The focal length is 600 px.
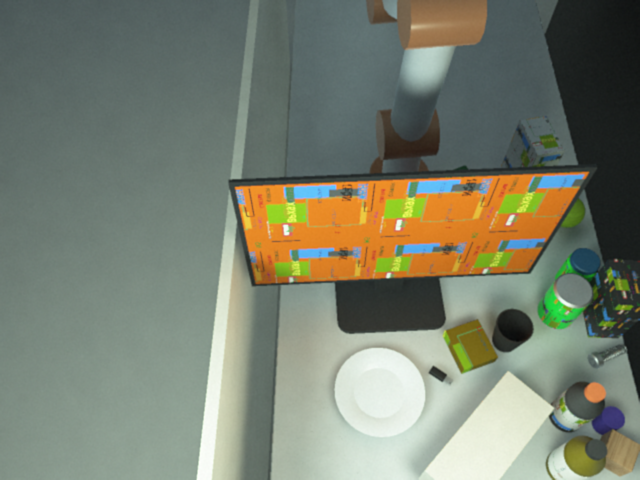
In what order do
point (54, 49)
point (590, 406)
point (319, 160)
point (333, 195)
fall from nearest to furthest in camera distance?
point (333, 195) → point (590, 406) → point (319, 160) → point (54, 49)

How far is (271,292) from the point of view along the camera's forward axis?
1780mm

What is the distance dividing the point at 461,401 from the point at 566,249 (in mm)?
426

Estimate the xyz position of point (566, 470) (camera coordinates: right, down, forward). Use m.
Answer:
(0.410, 0.383, 1.004)

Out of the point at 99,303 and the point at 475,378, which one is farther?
the point at 99,303

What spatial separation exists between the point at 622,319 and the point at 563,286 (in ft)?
0.396

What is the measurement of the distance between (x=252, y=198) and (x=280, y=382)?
41.2 cm

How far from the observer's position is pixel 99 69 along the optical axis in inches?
100.54

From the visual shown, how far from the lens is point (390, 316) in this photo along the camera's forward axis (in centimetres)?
122.2

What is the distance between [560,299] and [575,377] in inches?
6.42

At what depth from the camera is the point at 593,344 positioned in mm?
1200

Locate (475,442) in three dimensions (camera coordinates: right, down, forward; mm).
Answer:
(263, 343, 1022)

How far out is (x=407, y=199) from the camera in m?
0.954

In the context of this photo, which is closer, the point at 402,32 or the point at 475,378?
the point at 402,32

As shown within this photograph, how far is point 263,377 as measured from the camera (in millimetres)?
1572

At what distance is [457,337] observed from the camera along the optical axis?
117.9cm

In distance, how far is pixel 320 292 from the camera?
1.262 m
